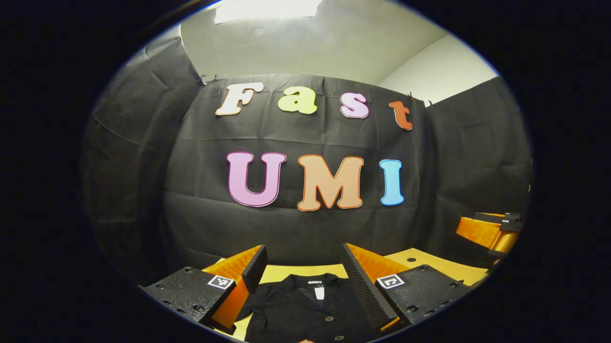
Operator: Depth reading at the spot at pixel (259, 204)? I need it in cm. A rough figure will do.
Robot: Estimated at 67 cm.
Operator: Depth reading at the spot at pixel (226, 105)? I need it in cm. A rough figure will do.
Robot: Estimated at 77 cm.
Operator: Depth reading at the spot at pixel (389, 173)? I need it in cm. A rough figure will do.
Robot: Estimated at 72 cm.
